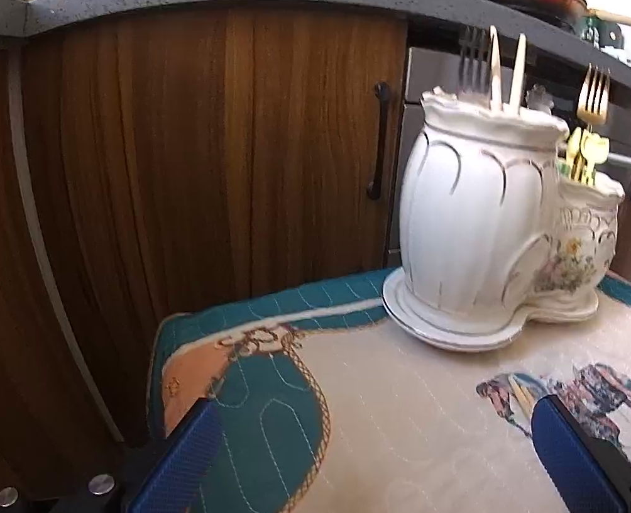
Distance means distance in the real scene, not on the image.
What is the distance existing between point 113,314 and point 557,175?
519 mm

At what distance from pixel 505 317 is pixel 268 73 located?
0.353m

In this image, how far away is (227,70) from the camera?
0.390 m

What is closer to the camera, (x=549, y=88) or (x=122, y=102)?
(x=122, y=102)

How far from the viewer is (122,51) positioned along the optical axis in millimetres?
344

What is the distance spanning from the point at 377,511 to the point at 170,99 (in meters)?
0.422

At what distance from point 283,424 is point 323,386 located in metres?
0.034

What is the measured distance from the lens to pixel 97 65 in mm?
342

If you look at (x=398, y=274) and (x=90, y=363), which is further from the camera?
(x=90, y=363)

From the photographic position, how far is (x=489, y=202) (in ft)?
0.571

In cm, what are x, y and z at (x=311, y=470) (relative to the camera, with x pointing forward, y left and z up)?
(15.9, 0.5, -9.7)

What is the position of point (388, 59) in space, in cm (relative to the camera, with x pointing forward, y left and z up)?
(42.8, -8.0, 24.5)

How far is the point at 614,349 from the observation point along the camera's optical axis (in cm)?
22.5

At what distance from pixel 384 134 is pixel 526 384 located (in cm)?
34.1

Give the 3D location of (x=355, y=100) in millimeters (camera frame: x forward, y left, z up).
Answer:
(444, -43, 190)

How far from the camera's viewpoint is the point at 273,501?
0.142 metres

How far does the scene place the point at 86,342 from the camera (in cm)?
47.9

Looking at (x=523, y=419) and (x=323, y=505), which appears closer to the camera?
(x=323, y=505)

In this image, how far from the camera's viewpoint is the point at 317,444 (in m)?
0.172

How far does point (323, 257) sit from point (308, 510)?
406mm

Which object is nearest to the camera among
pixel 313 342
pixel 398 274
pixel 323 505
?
pixel 323 505

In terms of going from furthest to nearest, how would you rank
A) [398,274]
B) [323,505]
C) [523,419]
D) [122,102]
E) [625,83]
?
1. [625,83]
2. [122,102]
3. [398,274]
4. [523,419]
5. [323,505]

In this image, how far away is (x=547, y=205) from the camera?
0.177 m
